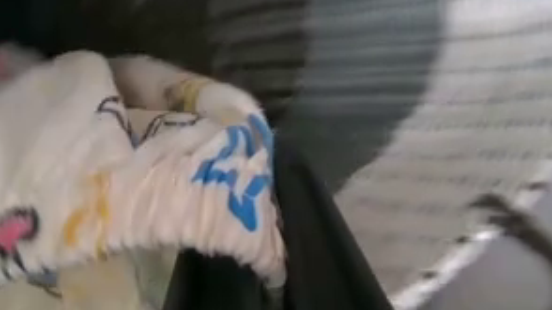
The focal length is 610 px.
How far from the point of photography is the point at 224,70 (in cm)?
70.1

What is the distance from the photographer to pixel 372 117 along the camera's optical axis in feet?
1.816

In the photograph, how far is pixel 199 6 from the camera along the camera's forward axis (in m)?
0.689

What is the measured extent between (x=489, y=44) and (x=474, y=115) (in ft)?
0.281

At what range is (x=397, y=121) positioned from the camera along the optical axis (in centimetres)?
53.2

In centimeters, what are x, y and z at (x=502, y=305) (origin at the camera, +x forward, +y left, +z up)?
(99.8, -35.5, -23.9)

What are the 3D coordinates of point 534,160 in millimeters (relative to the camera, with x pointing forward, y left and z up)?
(408, -163, -4)

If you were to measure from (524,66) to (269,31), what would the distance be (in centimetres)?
27.7

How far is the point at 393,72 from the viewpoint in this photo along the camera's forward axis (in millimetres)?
583

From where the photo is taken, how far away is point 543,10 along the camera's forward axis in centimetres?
51.4

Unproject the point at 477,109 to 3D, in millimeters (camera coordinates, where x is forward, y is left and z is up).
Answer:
(490, -154, 34)

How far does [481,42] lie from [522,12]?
3.9 centimetres

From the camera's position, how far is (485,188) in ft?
1.302

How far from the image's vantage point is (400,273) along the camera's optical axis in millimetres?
336

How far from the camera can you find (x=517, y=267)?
1.012m
